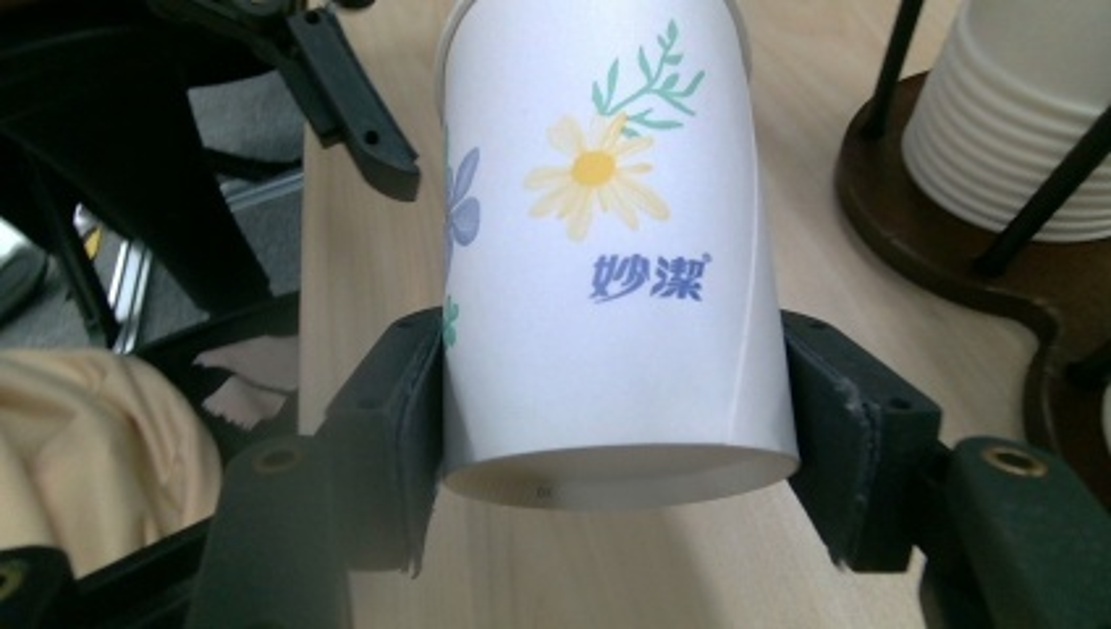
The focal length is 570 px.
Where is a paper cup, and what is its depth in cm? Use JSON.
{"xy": [619, 397], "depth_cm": 6.0}
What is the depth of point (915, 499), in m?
0.07
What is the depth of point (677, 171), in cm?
6.8
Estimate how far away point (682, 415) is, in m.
0.06
